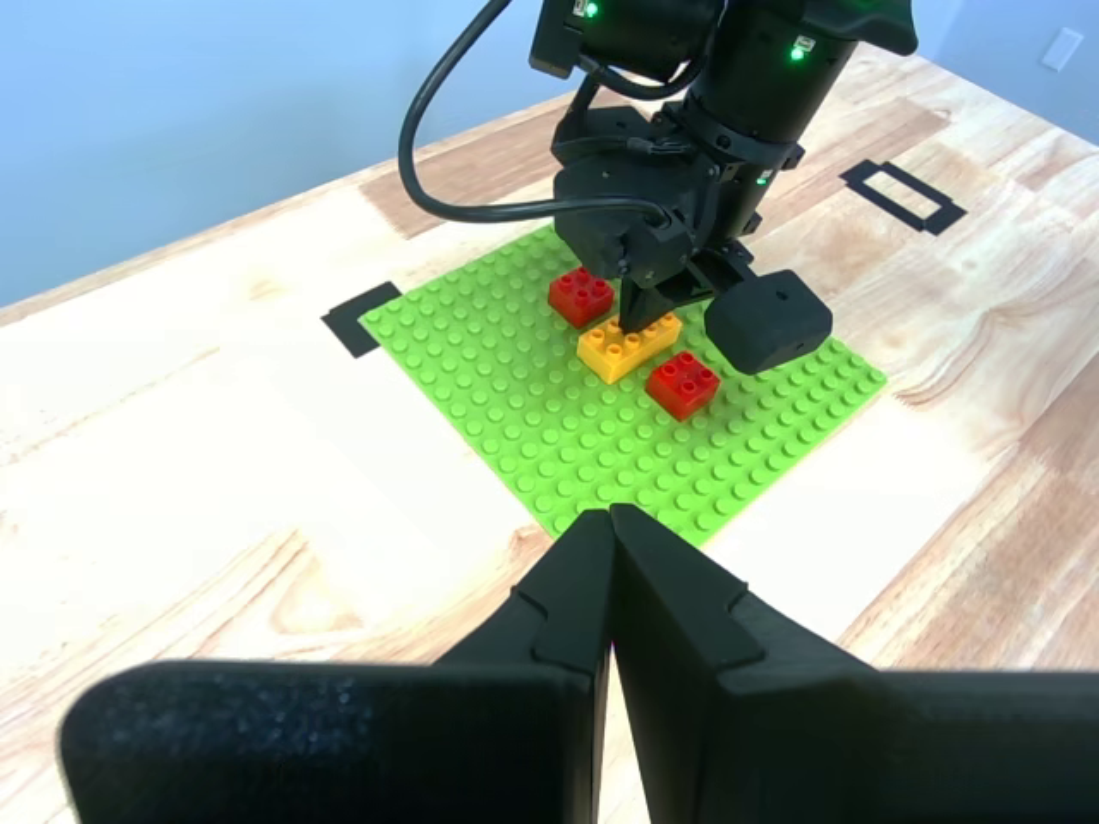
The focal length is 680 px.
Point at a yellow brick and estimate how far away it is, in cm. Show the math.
Location: (612, 352)
Opposite edges: (588, 364), (669, 313)
Size in pixels = √((669 − 588)² + (364 − 313)²) = 96 px
True size ≈ 6.4 cm
Depth = focal length × true size / size in pixels = 680 × 6.4 / 96 = 45.3 cm
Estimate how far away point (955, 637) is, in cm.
35.4
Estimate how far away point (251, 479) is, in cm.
37.4
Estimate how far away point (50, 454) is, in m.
0.373
